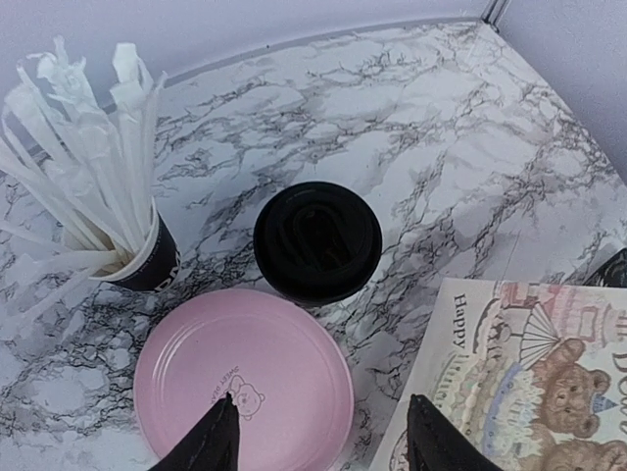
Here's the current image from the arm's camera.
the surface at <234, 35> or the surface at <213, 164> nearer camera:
The surface at <213, 164>.
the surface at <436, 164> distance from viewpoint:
0.393 m.
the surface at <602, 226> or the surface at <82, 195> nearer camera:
The surface at <82, 195>.
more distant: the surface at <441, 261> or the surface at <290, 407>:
The surface at <441, 261>.
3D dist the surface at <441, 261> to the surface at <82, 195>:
0.330 m.
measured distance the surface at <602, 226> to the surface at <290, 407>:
0.512 m.
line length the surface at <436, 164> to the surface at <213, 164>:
0.274 m.
